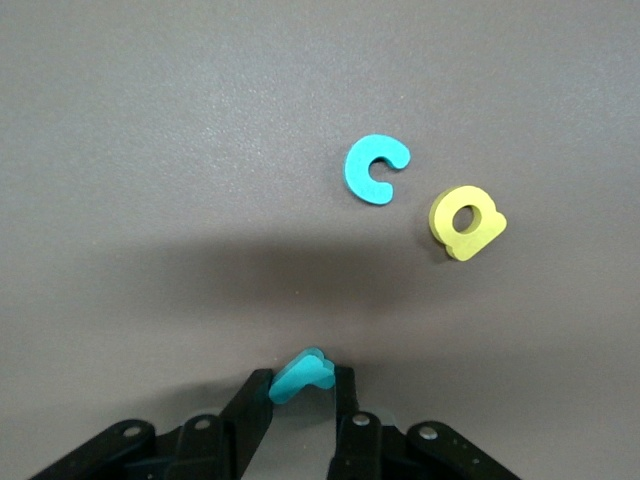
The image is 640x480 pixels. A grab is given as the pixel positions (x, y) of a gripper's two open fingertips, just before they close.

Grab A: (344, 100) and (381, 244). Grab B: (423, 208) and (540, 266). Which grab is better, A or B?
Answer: A

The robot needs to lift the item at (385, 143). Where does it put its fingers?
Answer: [[349, 110], [395, 229]]

